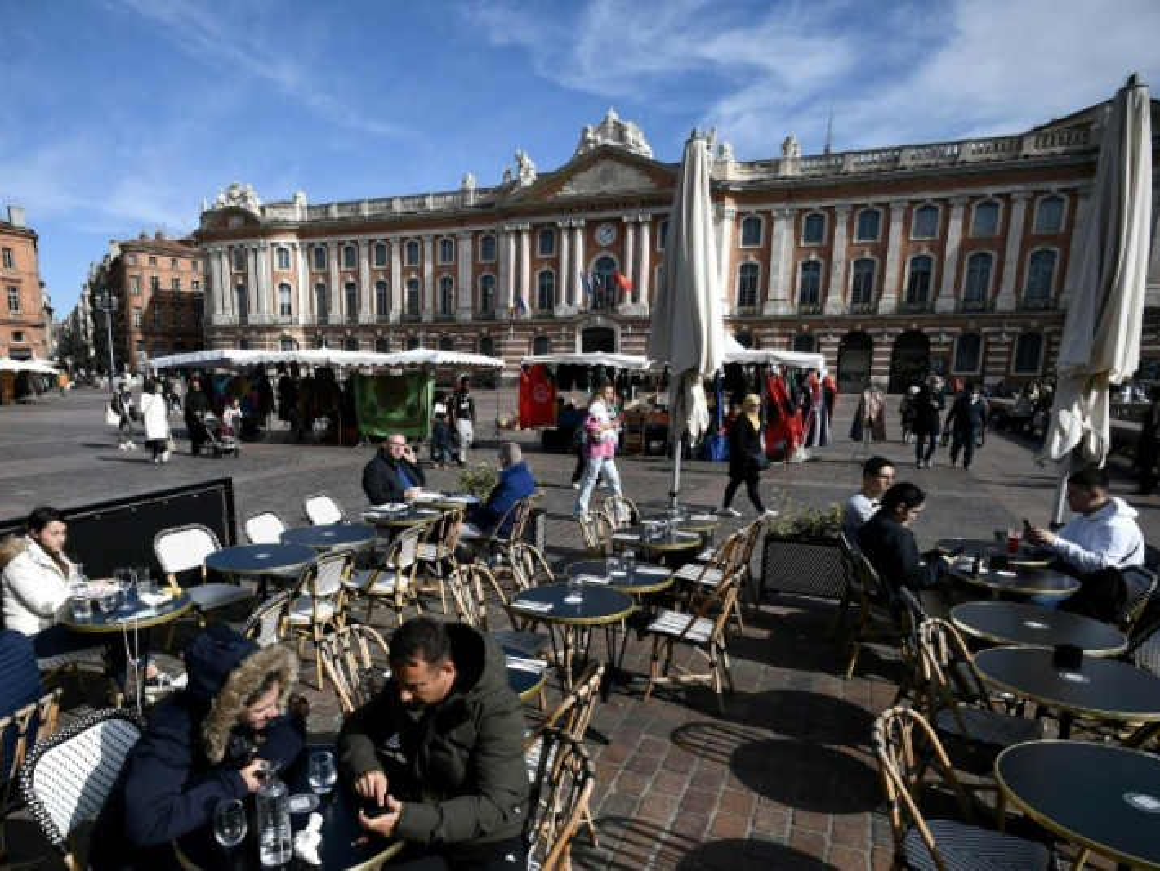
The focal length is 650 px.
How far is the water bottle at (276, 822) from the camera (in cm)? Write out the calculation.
Opposite edges: (266, 761), (277, 870)
True size ≈ 32.2 cm
Size in pixels = √((277 − 266)² + (870 − 761)²) = 110 px
Depth = focal length × true size ÷ size in pixels = 650 × 32.2 ÷ 110 = 190.3 cm
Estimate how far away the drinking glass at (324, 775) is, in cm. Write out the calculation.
Opposite edges: (319, 747), (325, 796)
True size ≈ 16.4 cm
Size in pixels = √((325 − 319)² + (796 − 747)²) = 49 px
Depth = focal length × true size ÷ size in pixels = 650 × 16.4 ÷ 49 = 217.6 cm
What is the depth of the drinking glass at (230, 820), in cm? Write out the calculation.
Opposite edges: (230, 799), (230, 848)
True size ≈ 14.3 cm
Size in pixels = 848 − 799 = 49 px
Depth = focal length × true size ÷ size in pixels = 650 × 14.3 ÷ 49 = 189.7 cm
